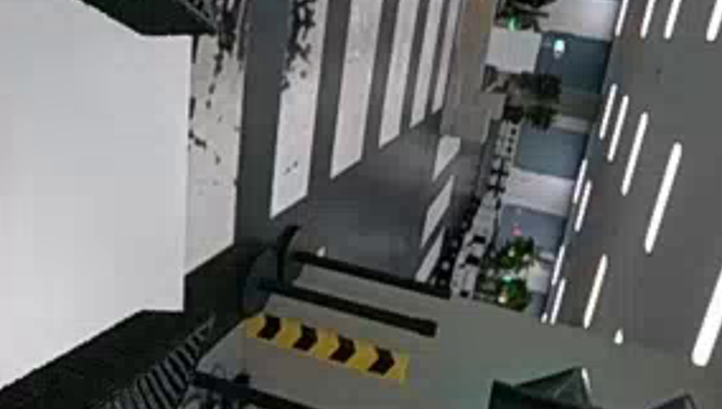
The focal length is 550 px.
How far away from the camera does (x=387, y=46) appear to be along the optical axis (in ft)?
12.409

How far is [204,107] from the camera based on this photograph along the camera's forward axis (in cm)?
198.2

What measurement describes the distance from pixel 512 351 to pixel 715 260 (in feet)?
7.977

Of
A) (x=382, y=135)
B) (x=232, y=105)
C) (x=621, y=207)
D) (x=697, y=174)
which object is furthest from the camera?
(x=621, y=207)

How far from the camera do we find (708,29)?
546.3cm

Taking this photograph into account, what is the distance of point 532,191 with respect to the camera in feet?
49.515

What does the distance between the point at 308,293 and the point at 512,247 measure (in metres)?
8.856

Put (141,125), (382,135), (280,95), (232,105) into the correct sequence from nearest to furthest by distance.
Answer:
(141,125) < (232,105) < (280,95) < (382,135)

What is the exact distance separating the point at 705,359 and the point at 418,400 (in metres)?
2.615

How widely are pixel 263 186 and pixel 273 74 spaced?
51.3cm

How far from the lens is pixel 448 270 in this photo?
377.84 inches

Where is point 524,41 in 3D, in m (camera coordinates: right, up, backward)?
(2.564, 2.547, -8.304)

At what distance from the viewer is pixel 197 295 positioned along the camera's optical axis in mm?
2246

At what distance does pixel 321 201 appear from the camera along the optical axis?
333.2cm

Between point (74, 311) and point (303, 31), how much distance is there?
2.197 m

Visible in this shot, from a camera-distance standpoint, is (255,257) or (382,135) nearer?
(255,257)

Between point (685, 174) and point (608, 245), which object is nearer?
point (685, 174)

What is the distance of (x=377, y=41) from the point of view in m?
3.567

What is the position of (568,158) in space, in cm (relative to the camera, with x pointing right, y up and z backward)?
(565.0, 124.5, -1455.5)

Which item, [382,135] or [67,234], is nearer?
[67,234]

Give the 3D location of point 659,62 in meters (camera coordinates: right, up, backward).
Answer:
(4.394, 2.093, -7.634)

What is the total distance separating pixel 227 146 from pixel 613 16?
544.28 inches

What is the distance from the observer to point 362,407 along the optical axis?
104.72 inches
